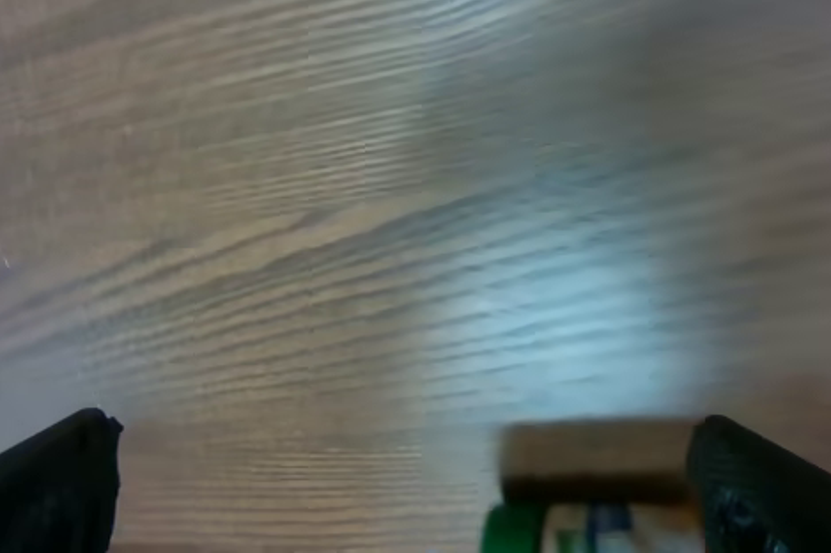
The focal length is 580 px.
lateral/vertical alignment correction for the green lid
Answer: The end effector points straight at the green lid after shifting 4.0 centimeters right and 13.7 centimeters down.
